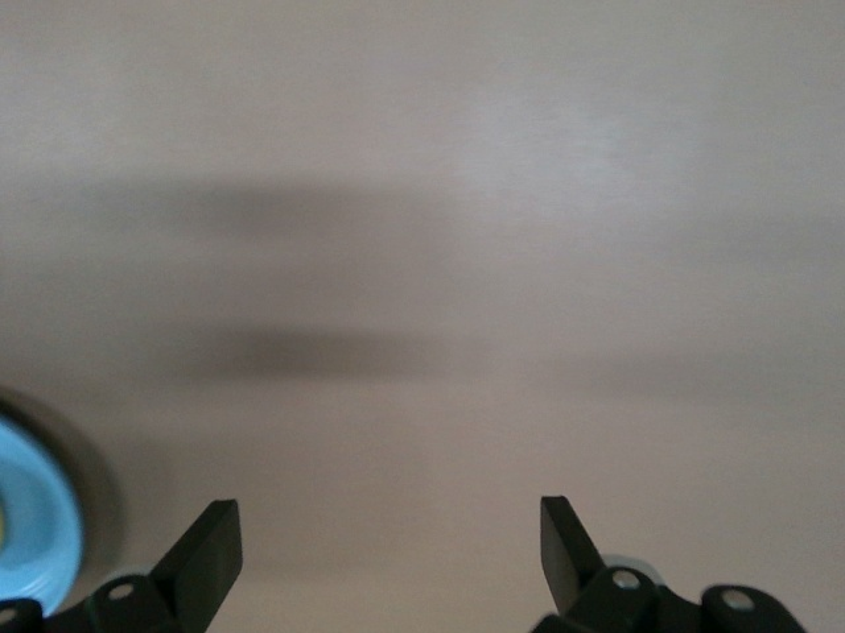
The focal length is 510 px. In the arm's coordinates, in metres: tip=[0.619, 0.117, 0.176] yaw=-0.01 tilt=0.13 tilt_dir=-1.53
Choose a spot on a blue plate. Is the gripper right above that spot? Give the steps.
Blue plate: pixel (42, 540)
Where the gripper would land: (404, 343)
Error right in the picture ≈ -0.253 m
Error up in the picture ≈ -0.135 m
Picture right, in the arm's axes = (cos(yaw), sin(yaw)) = (cos(-0.01), sin(-0.01)) = (1.000, -0.010)
Picture up, in the arm's axes = (-sin(yaw), cos(yaw)) = (0.010, 1.000)
Move = error right * picture right + error up * picture up = -0.253 * (1.000, -0.010) + (-0.135) * (0.010, 1.000) = (-0.254, -0.132) m
Target = tip + move = (0.619, 0.117) + (-0.254, -0.132) = (0.365, -0.015) m
Distance to move = sqrt((-0.254)^2 + (-0.132)^2) = 0.286 m
Lined up (within 0.02 m)? 0.286 >= 0.02, so no
